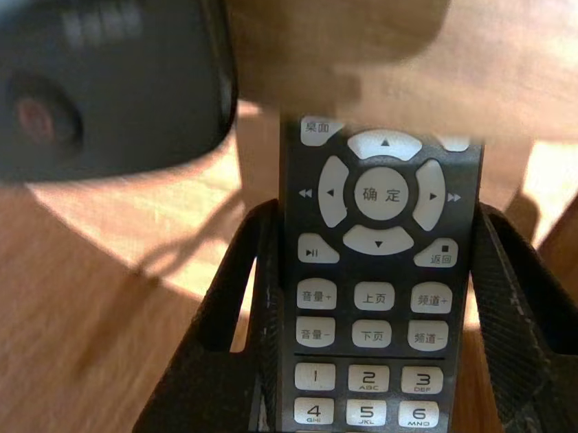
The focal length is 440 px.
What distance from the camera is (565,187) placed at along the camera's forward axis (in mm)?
158

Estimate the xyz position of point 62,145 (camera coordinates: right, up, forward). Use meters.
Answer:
(-0.027, 0.009, 0.056)

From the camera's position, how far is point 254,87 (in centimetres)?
6.4

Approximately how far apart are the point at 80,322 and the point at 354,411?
149 mm

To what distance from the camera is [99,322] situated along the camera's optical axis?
0.214 m

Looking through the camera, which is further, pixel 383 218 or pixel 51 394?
pixel 51 394

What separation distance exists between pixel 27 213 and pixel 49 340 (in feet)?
0.216

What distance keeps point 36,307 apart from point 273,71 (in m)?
0.188

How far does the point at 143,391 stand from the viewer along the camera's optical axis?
0.650 feet

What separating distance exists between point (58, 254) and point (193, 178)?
0.268 ft

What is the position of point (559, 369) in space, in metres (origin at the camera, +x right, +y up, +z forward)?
(0.042, -0.024, 0.065)

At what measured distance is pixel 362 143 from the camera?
9.6 cm

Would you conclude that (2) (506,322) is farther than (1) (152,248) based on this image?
No

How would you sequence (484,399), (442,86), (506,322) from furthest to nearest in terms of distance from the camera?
(484,399) → (506,322) → (442,86)

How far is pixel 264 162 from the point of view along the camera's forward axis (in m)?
0.186

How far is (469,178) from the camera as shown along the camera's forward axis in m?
0.097

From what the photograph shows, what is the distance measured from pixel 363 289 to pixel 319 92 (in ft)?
0.185

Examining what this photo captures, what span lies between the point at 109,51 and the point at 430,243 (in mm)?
78

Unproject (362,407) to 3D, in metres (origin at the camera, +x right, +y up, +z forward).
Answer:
(0.019, -0.048, 0.111)

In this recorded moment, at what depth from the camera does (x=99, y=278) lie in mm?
228

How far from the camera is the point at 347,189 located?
100 mm

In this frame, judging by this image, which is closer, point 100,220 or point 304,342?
point 304,342

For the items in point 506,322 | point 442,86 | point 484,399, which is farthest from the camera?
point 484,399
